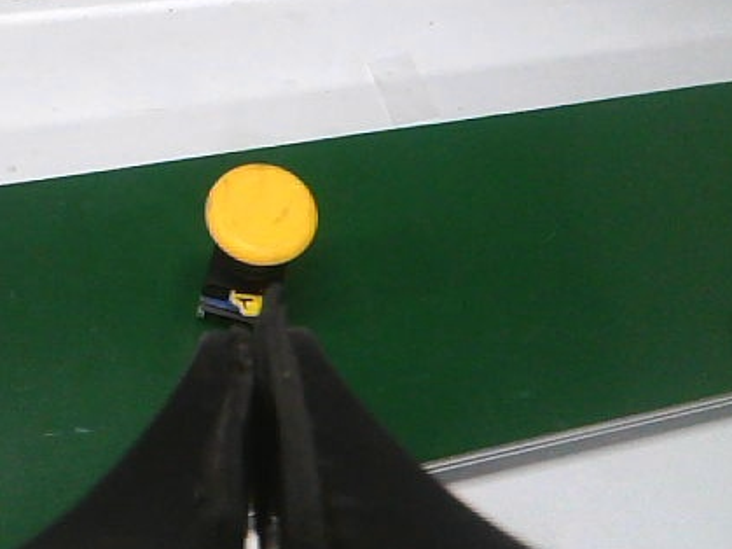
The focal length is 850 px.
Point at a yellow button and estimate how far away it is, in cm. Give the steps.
Position in the image: (261, 212)
Opposite edges: (207, 214), (317, 214)
Size in pixels = 317 − 207 = 110 px
Real size ≈ 3.9 cm
Distance from the camera = focal length × real size ÷ size in pixels = 850 × 3.9 ÷ 110 = 30.1 cm
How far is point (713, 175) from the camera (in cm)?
41.5
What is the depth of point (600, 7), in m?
0.555
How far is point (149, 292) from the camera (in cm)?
34.9
